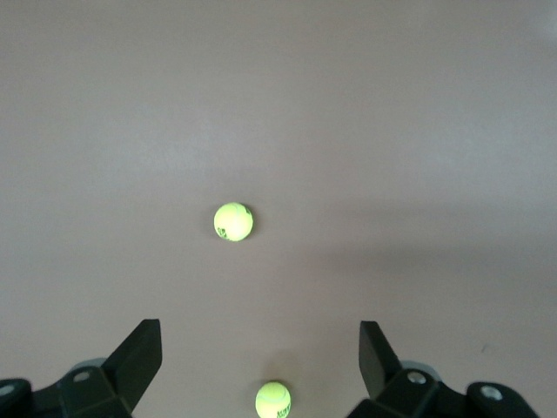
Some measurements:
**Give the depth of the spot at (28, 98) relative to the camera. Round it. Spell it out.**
Sixty-two centimetres.

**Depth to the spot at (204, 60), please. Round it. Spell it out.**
Sixty-one centimetres.

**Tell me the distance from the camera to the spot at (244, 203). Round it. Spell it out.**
Sixty-three centimetres.

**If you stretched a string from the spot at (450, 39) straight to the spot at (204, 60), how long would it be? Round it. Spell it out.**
Forty-four centimetres.

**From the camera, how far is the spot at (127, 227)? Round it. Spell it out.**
Sixty-four centimetres.

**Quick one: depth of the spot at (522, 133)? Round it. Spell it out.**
Sixty-one centimetres.

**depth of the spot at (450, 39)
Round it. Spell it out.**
Fifty-nine centimetres.

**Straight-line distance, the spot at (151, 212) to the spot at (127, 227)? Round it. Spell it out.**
Six centimetres.

